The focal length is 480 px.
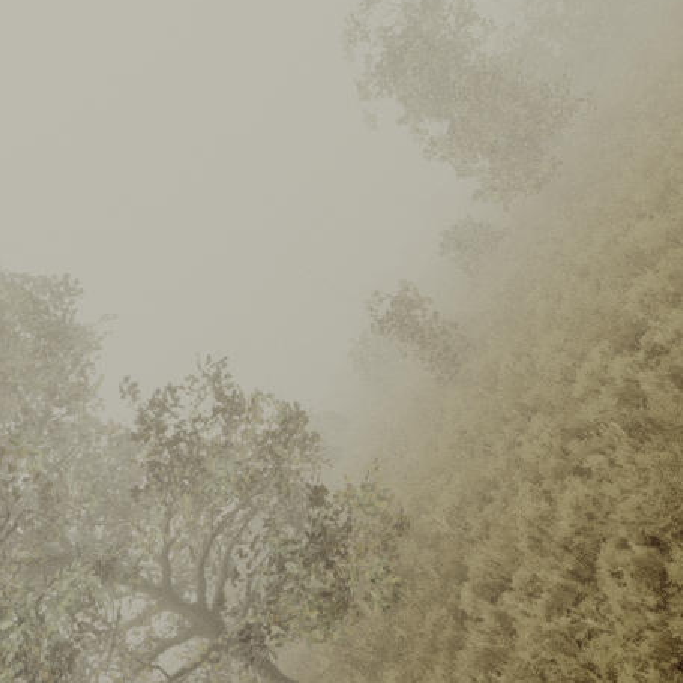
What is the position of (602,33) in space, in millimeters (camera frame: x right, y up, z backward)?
(9489, 11096, -17780)

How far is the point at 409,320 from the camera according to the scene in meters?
12.9

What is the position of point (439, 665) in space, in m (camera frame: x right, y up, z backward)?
(1.29, -4.25, -6.09)

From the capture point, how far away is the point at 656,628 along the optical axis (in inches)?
146

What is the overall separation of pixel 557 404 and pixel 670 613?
11.2 feet

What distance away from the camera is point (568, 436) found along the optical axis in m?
6.77

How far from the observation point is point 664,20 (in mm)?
13789

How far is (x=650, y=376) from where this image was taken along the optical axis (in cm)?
539

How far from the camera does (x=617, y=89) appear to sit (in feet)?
45.9

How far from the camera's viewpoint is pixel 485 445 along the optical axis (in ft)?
30.1

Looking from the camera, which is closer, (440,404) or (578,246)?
(578,246)

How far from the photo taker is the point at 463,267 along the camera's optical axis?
17.5 m

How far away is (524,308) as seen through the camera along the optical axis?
410 inches

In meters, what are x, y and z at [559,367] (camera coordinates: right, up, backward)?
(3.46, -0.42, -7.56)

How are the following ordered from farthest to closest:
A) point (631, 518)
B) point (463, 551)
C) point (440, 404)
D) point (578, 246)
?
point (440, 404) → point (578, 246) → point (463, 551) → point (631, 518)

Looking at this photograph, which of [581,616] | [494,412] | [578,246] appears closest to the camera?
[581,616]

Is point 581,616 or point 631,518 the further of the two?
point 581,616

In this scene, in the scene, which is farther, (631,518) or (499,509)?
(499,509)

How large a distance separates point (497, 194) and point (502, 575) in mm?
10404

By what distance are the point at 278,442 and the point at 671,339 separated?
19.9ft

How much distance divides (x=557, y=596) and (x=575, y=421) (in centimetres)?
227

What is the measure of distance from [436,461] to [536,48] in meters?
17.7
